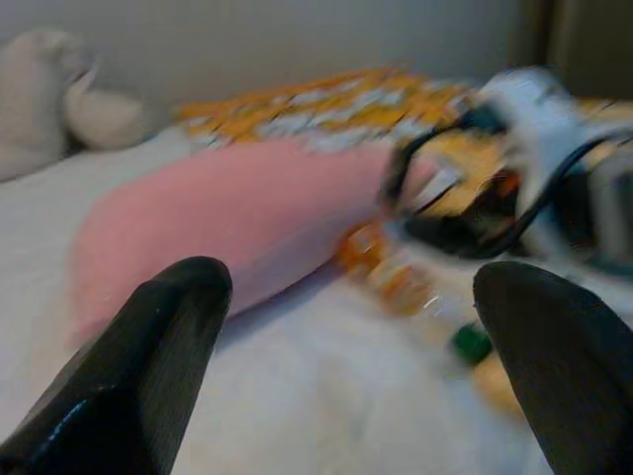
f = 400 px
Looking at this photo, what's the depth of point (241, 360)?
[A] 36.3 cm
[B] 57.3 cm
=> [A]
Depth to point (600, 228), please.
[A] 19.6 cm
[B] 11.7 cm
=> [A]
Work out whether point (431, 100) or point (477, 103) is the more distant one.
[A] point (477, 103)
[B] point (431, 100)
=> [B]
Between point (346, 248) and point (554, 227), which is further from where the shot was taken?
[A] point (346, 248)
[B] point (554, 227)
=> [A]
how far between point (554, 227) and point (346, 248)
[A] 23.4 cm
[B] 16.3 cm
[C] 33.6 cm
=> [A]
